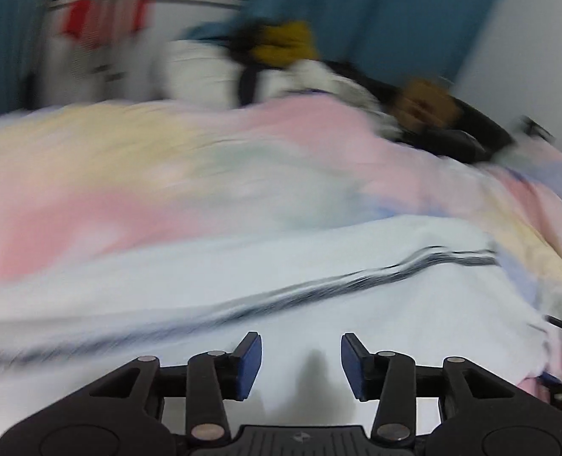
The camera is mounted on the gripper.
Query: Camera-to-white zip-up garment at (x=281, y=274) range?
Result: 24.8 centimetres
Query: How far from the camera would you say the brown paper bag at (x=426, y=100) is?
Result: 154.2 centimetres
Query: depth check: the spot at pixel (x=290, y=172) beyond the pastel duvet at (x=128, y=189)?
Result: yes
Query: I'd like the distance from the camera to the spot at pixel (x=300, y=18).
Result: 135.4 centimetres
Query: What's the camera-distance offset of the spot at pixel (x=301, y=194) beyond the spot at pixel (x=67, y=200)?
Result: 12.6 centimetres
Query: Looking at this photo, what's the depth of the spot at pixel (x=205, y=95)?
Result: 95.8 centimetres
